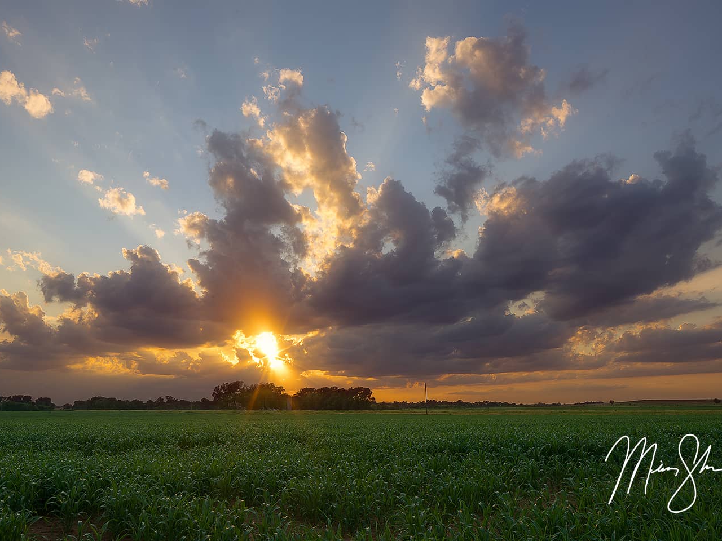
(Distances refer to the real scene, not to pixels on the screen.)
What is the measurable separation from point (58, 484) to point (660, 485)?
51.6 feet

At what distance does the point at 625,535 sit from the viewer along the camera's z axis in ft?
26.1

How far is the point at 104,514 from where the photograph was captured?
9.71 m

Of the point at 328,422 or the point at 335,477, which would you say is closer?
the point at 335,477

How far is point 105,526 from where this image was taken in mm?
8460

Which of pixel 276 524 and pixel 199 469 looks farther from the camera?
pixel 199 469

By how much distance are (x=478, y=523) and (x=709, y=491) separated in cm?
585

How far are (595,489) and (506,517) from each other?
395cm

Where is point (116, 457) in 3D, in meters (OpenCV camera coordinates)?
(-10.37, 8.01, 17.85)

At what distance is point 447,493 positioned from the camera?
38.4 ft

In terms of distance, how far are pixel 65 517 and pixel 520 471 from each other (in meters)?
13.1

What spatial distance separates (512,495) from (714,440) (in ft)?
51.2

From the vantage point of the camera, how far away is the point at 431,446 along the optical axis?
19.6m

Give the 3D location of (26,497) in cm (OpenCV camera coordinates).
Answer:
(-844, 577, 1059)

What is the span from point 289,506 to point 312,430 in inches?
978

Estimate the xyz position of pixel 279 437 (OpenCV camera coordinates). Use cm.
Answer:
(-550, 1131, 2852)

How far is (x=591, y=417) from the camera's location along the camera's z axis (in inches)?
2601

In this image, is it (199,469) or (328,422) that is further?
(328,422)

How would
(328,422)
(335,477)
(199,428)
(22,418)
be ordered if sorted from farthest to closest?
1. (22,418)
2. (328,422)
3. (199,428)
4. (335,477)

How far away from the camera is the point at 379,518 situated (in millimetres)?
10620

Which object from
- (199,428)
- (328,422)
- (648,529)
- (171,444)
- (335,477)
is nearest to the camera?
(648,529)

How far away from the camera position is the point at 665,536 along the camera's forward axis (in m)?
7.95

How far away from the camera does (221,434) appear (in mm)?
30623
